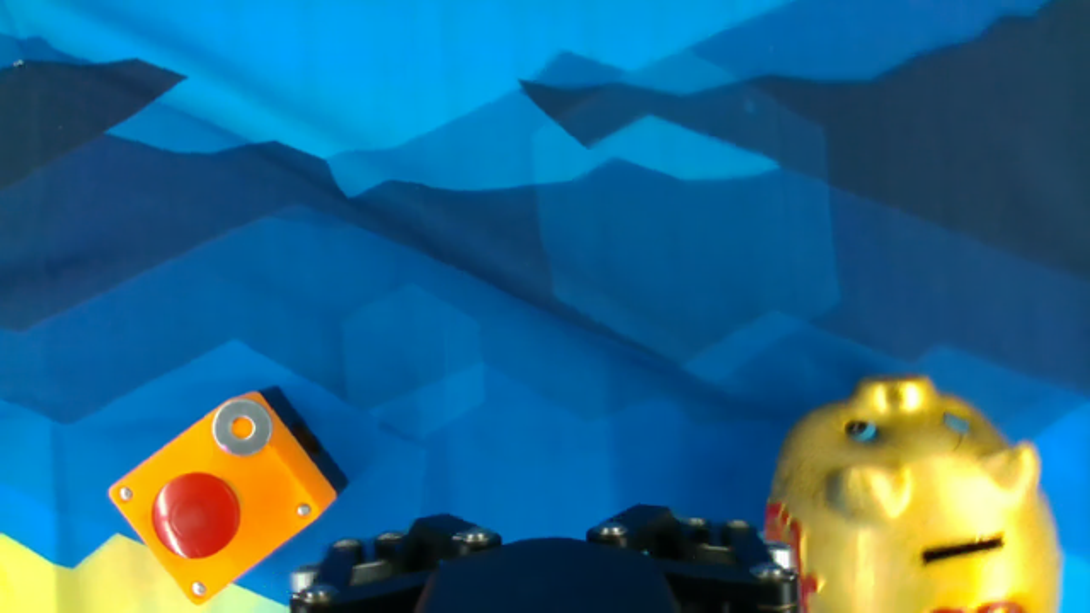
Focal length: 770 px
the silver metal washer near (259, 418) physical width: 0.027 m
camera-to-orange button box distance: 0.372 m
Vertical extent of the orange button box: 0.077 m
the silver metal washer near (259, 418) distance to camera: 0.374 m
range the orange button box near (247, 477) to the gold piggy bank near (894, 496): 0.296 m
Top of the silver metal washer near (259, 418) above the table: 0.064 m
